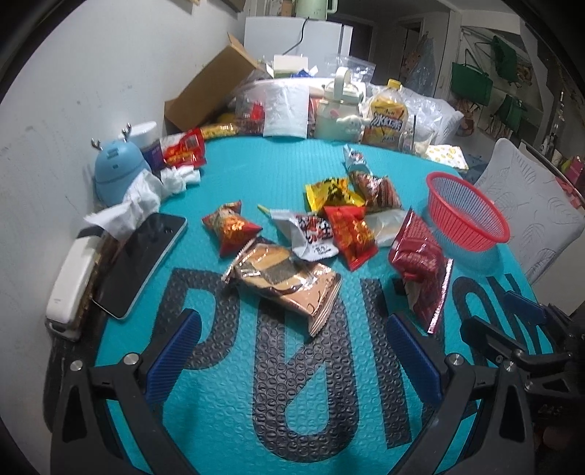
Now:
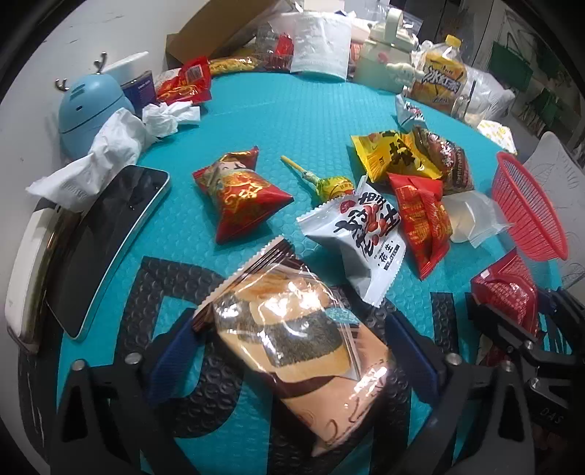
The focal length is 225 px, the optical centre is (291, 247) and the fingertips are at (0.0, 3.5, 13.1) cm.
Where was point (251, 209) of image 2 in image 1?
[239, 235]
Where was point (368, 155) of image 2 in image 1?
[315, 197]
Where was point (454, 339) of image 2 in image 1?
[382, 307]
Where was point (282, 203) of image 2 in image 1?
[256, 231]
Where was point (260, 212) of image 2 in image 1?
[244, 236]
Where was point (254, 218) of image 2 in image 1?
[241, 240]
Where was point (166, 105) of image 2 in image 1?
[176, 169]
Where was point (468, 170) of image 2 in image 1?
[392, 194]
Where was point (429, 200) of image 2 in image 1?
[350, 220]
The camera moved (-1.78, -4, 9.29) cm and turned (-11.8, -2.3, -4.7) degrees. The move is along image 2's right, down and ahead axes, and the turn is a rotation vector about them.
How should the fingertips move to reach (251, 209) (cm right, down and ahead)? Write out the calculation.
Same point in image 1: (239, 235)
Lens distortion: small
With the camera's turn undone = (239, 235) rotated by (11.8, 2.3, 4.7) degrees = (250, 184)
Shift in y = 184 - 209 = -25 px
Pixels from centre = 184 - 247 = -63 px
Depth = (focal length · move down - pixels from centre · move ahead) / shift = (225 · (-4) - (-63) · 9.29) / (-25) = (-900 - (-585.27)) / (-25) = -314.73 / (-25) = 12.6 cm
Right of the camera = (x - centre x) · depth / focal length = (251 - 291) · 12.6 / 225 = -2.2 cm
Down from the camera = (y - centre y) · depth / focal length = (209 - 247) · 12.6 / 225 = -2.1 cm
From the fingertips = (right, down, depth) - fingertips = (-2.2, -2.1, 12.6) - (0.0, 3.5, 13.1) = (-2.2, -5.6, -0.5) cm
Between the fingers? no
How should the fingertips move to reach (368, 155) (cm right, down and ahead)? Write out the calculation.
Same point in image 1: (315, 197)
Lens distortion: too large to triangulate
Estimated depth ≈ 18.2 cm
Right of the camera ≈ 6.9 cm
Down from the camera ≈ -8.3 cm
From the fingertips = (right, down, depth) - fingertips = (6.9, -8.3, 18.2) - (0.0, 3.5, 13.1) = (6.9, -11.8, 5.1) cm
Between the fingers? no
